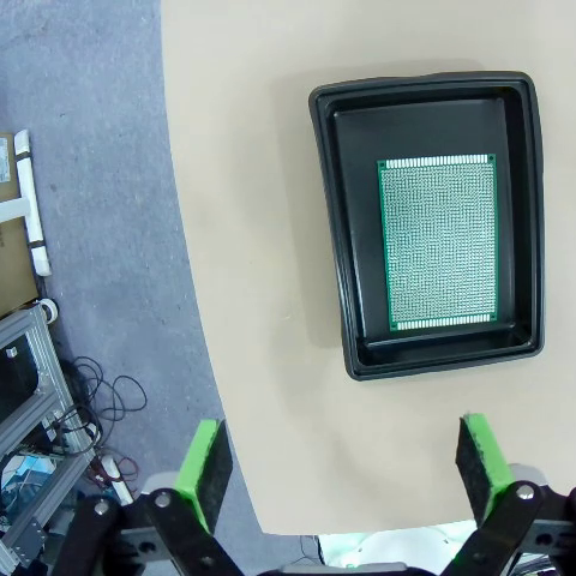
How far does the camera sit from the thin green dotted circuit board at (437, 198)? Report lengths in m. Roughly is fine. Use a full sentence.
Along the camera's viewing axis, the thin green dotted circuit board at (437, 198) is 0.28 m out.
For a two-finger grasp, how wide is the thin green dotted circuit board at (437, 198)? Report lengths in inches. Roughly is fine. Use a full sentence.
For the thin green dotted circuit board at (437, 198), the width is 3 in.
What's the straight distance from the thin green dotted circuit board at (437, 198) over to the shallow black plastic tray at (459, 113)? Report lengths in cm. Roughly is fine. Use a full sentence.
The straight-line distance between the thin green dotted circuit board at (437, 198) and the shallow black plastic tray at (459, 113) is 6 cm.
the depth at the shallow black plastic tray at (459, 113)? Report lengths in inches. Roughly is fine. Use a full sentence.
The camera sees the shallow black plastic tray at (459, 113) at a depth of 10 in.
